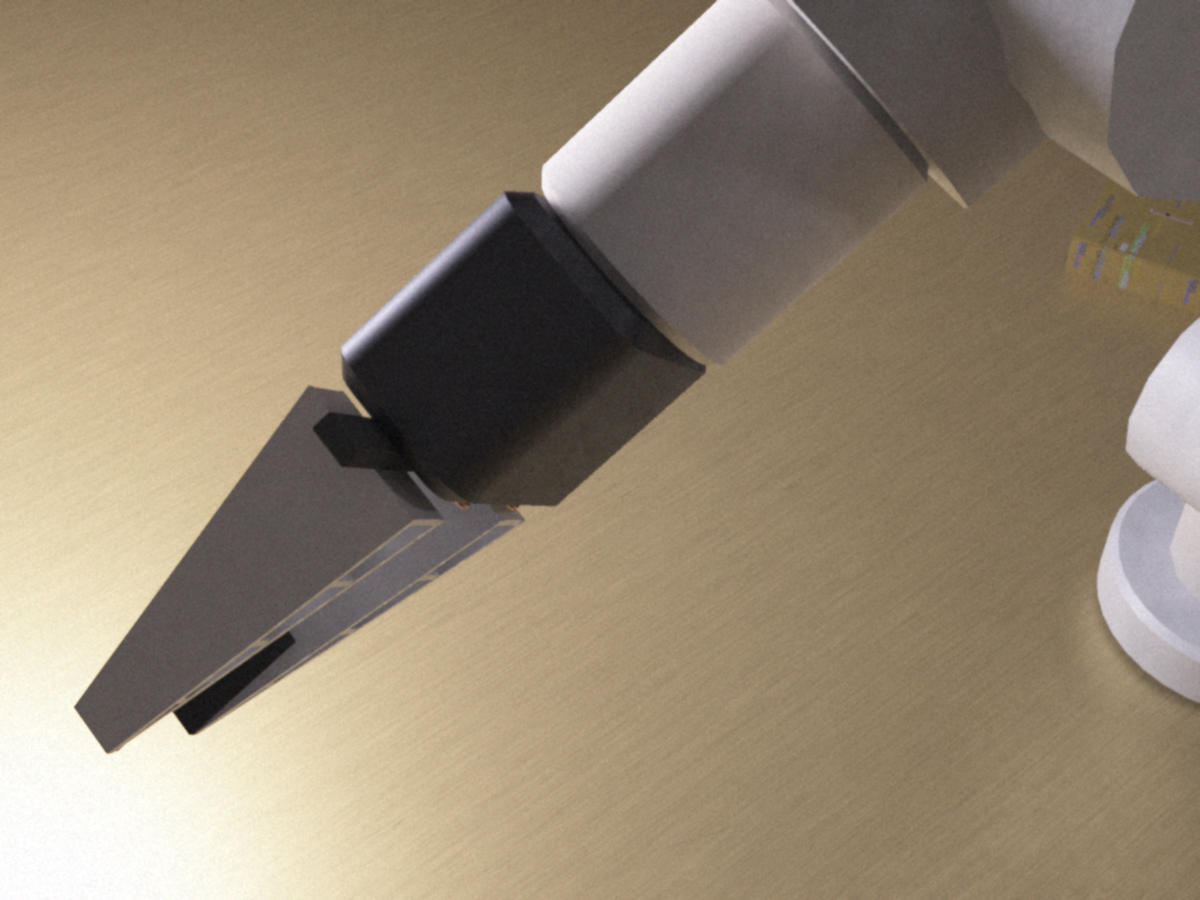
the depth at point (729, 142)? Round it.
38 centimeters
What's the 3D distance point (851, 397) to point (729, 142)? Round it.
65 centimeters
How far into the scene is point (981, 501), counting from the camera? Round it.
97 centimeters
Identify the one closer to the camera: point (142, 210) or point (1179, 383).
point (1179, 383)
